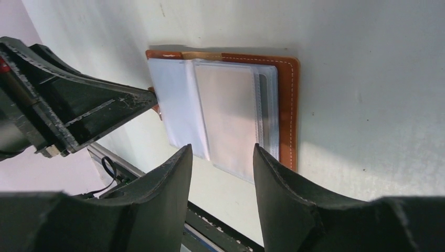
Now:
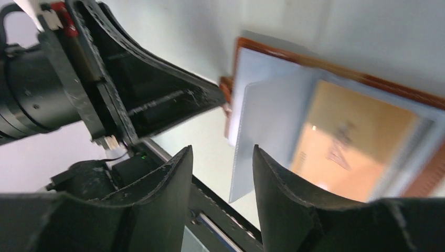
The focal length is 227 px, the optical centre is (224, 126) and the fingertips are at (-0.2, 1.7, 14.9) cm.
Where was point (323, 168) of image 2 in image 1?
[226, 142]
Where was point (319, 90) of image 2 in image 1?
[197, 74]
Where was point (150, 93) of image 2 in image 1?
[84, 106]
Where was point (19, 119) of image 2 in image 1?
out of view
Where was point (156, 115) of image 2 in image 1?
[96, 125]
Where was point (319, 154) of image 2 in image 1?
[219, 131]
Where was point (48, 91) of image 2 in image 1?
out of view
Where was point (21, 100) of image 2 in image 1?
out of view
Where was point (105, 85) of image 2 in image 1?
[39, 104]
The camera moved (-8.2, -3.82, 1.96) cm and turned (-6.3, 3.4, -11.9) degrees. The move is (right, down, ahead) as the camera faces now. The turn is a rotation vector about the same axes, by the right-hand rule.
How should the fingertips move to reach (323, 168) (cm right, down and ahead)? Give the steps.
Match in image 1: (226, 142)
Lens distortion: small
Without the rotation = (226, 142) rotated by (6.3, -3.4, 11.9) degrees = (212, 116)
Shift in x = 212 − 323 = -111 px
Pixels from centre = 212 − 224 = -12 px
Depth = (focal length × move right − pixels from centre × move ahead) ÷ shift = (227 × (-8.2) − (-12) × 1.96) ÷ (-111) = (-1861.4 − (-23.52)) ÷ (-111) = -1837.88 ÷ (-111) = 16.6 cm
Right of the camera = (x − centre x) × depth ÷ focal length = (323 − 224) × 16.6 ÷ 227 = 7.2 cm
Down from the camera = (y − centre y) × depth ÷ focal length = (168 − 126) × 16.6 ÷ 227 = 3.1 cm
Offset = (right, down, depth) − fingertips = (7.2, 3.1, 16.6) − (-0.2, 1.7, 14.9) = (7.4, 1.4, 1.7) cm
Between the fingers? no
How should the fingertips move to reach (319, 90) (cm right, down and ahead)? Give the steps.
Match in image 1: (197, 74)
Lens distortion: small
Without the rotation = (197, 74) rotated by (6.3, -3.4, 11.9) degrees = (197, 40)
Shift in x = 197 − 319 = -122 px
Pixels from centre = 197 − 224 = -27 px
Depth = (focal length × move right − pixels from centre × move ahead) ÷ shift = (227 × (-8.2) − (-27) × 1.96) ÷ (-122) = (-1861.4 − (-52.92)) ÷ (-122) = -1808.48 ÷ (-122) = 14.8 cm
Right of the camera = (x − centre x) × depth ÷ focal length = (319 − 224) × 14.8 ÷ 227 = 6.2 cm
Down from the camera = (y − centre y) × depth ÷ focal length = (90 − 126) × 14.8 ÷ 227 = -2.3 cm
Offset = (right, down, depth) − fingertips = (6.2, -2.3, 14.8) − (-0.2, 1.7, 14.9) = (6.4, -4.0, -0.1) cm
Between the fingers? no
